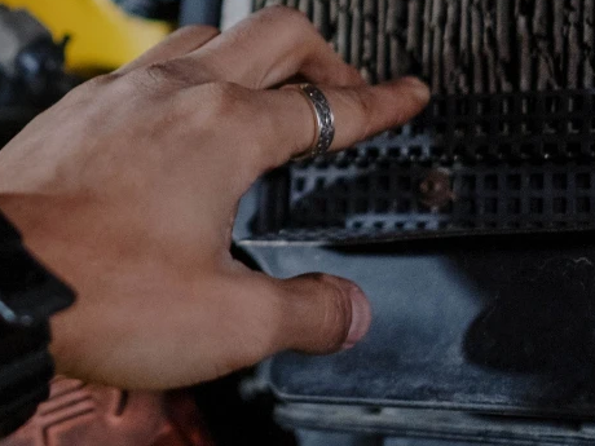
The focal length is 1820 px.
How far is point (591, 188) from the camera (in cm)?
55.1
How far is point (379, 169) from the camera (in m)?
0.597
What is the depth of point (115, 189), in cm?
50.0
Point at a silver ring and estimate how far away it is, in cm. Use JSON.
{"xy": [321, 122], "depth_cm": 54.4}
